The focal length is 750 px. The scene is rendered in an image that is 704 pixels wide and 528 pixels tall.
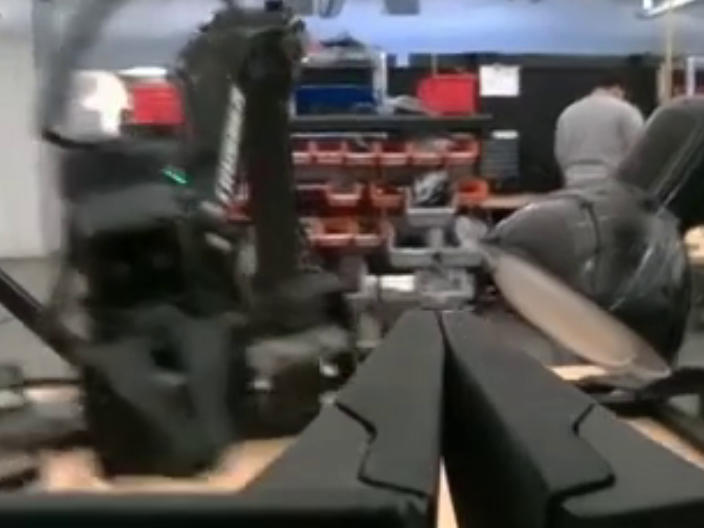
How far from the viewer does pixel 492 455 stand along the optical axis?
7.5 cm

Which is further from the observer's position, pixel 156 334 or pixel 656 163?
pixel 656 163

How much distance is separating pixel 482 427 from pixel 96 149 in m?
0.358

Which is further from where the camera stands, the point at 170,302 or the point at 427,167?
the point at 427,167

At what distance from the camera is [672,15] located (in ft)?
15.465

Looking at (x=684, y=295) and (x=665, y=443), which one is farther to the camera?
(x=665, y=443)

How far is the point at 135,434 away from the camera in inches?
11.72

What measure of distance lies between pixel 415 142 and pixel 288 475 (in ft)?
7.210

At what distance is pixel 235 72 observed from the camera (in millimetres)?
543

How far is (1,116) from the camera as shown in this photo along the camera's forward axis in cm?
466.6

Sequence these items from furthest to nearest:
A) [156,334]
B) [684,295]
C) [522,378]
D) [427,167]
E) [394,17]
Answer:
[394,17] → [427,167] → [684,295] → [156,334] → [522,378]

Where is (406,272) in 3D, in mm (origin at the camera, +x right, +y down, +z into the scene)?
(162, 21, 2232)

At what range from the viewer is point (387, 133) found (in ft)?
7.288

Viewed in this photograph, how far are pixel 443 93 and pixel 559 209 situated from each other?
2047mm

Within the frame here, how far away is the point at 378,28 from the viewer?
15.463ft

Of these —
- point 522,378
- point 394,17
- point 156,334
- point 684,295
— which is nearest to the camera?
point 522,378

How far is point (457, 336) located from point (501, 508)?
0.025m

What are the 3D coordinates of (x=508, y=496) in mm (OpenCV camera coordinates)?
(14, 21, 70)

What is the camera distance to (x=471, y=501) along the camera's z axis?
8.4 centimetres

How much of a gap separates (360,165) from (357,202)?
4.36 inches

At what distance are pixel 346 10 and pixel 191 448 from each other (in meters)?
4.737

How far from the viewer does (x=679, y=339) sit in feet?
1.337

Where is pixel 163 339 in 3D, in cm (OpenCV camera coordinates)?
(-8.3, 3.3, 33.4)
